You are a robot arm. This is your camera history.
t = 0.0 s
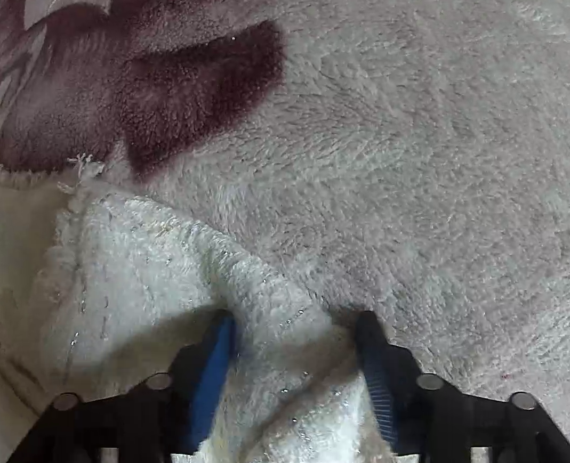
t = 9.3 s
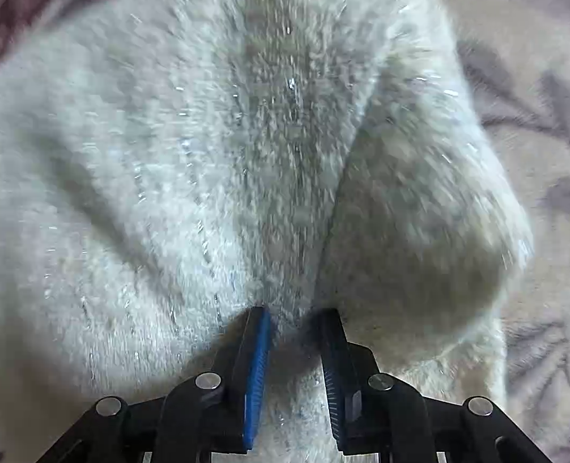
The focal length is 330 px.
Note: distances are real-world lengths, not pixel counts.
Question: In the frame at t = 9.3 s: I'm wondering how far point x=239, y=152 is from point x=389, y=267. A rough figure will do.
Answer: 64 millimetres

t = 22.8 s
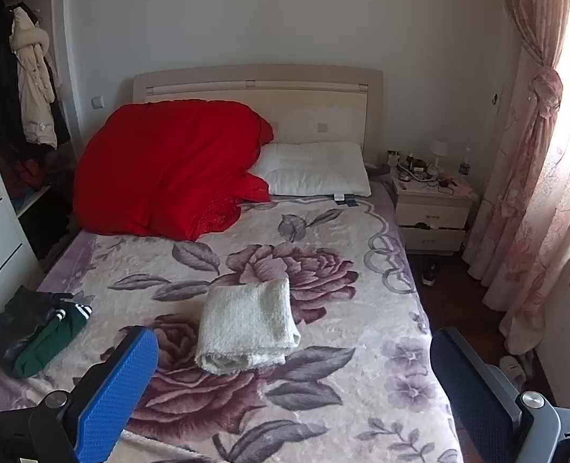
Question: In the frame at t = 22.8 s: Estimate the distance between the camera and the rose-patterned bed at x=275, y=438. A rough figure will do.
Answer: 601 millimetres

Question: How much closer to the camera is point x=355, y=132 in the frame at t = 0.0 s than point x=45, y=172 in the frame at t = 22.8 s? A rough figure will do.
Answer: 1571 millimetres

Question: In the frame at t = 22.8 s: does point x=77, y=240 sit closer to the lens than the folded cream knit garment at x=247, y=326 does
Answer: no

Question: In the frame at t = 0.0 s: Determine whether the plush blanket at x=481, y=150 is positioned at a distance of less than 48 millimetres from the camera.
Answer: no

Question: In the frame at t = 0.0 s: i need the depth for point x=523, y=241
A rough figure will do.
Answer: 90 millimetres

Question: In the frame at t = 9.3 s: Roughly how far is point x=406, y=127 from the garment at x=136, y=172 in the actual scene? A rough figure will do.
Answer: 94 millimetres

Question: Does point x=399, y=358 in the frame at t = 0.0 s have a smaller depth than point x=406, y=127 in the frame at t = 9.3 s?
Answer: yes

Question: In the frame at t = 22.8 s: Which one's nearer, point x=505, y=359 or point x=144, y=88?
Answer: point x=505, y=359

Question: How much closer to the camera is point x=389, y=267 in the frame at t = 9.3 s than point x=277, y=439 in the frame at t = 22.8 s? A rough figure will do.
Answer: 491 millimetres

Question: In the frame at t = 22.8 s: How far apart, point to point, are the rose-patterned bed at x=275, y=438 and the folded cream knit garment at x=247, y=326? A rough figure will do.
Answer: 261 millimetres

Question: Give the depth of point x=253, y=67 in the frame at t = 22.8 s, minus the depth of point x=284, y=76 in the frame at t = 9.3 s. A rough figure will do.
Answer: 1380 millimetres

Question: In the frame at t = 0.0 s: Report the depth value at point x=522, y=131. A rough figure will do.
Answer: 89 millimetres

